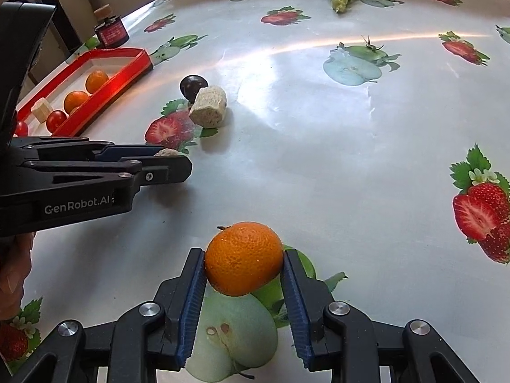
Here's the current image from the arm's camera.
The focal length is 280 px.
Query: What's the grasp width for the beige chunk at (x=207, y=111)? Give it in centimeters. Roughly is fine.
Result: Best guess: 3 cm.
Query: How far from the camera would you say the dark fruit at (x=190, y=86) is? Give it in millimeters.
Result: Approximately 251 mm.
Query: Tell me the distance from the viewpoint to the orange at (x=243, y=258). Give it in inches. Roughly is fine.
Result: Its depth is about 4 in.
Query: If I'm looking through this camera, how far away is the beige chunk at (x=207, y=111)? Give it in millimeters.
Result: I'd estimate 217 mm.
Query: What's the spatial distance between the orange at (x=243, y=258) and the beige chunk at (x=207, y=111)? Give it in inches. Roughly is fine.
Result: That's roughly 6 in.
